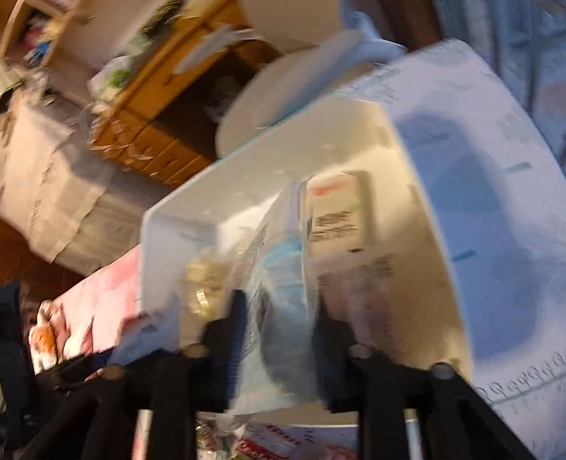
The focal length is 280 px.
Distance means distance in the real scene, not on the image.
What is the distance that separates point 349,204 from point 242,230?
0.492 feet

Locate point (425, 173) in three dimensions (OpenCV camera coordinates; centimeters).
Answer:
(13.4, -5.2, 23.4)

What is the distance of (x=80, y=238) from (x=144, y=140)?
104.4cm

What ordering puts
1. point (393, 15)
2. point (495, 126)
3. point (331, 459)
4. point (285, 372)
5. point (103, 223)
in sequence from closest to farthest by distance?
1. point (285, 372)
2. point (331, 459)
3. point (495, 126)
4. point (393, 15)
5. point (103, 223)

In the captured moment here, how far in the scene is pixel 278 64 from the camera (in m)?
0.77

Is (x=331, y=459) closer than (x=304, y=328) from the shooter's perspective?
No

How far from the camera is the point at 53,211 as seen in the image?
131.7 cm

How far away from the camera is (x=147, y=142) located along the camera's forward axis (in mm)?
1151

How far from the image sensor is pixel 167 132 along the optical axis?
1.14m

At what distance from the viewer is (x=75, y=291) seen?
45.63 inches

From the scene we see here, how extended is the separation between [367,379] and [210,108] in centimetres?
155.2

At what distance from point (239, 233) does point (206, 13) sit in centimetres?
79.2

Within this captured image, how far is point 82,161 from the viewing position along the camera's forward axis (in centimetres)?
113.7

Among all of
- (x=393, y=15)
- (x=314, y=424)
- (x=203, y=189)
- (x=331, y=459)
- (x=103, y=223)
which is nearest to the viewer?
(x=314, y=424)

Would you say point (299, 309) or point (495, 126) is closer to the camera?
point (299, 309)

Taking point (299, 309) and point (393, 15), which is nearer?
point (299, 309)

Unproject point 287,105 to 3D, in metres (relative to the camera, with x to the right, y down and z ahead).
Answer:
(0.007, -0.167, 0.352)

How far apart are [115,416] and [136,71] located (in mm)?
1216

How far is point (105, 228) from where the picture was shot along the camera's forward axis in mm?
1546

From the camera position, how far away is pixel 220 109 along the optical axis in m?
1.35

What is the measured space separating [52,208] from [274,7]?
166.1 cm

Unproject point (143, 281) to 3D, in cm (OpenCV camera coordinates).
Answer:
(-16.5, 6.2, 29.9)

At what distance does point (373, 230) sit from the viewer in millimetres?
240
